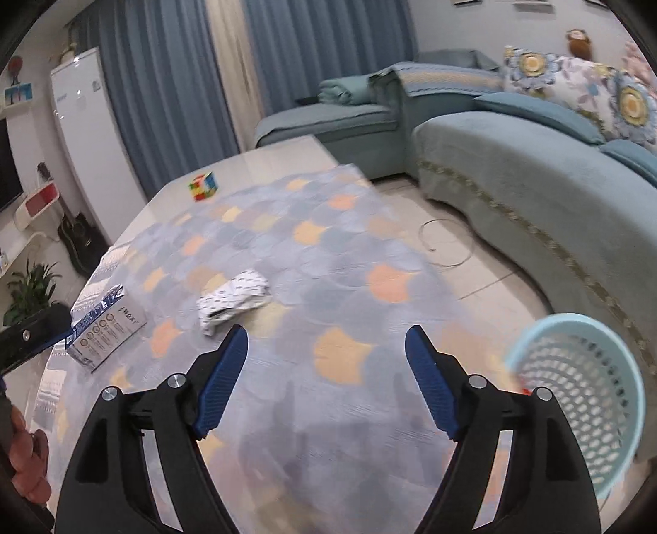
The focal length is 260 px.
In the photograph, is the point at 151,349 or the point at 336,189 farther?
the point at 336,189

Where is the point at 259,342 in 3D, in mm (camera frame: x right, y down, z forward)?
(-65, 71, 225)

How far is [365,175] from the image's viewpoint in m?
1.268

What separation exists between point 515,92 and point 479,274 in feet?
3.179

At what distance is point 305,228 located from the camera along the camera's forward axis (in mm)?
359

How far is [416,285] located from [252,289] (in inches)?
6.80

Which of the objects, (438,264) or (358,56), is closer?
(438,264)

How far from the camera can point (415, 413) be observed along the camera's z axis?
0.150 meters

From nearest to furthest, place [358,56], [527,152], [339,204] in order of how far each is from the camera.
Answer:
[339,204] < [527,152] < [358,56]

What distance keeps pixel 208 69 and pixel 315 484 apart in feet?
7.673

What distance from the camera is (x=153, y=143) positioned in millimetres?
1608

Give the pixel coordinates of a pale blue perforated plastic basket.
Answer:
(578,395)

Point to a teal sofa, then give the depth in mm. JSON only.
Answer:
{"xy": [515, 179], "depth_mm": 561}

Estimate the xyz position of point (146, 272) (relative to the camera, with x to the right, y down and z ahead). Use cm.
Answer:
(-31.6, 1.0, 36.3)

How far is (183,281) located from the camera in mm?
324

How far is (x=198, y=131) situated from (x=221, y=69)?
56.4 centimetres

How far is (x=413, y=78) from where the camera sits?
0.830 meters

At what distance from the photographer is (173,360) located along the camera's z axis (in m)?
0.220

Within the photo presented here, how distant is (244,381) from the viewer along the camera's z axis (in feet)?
0.637
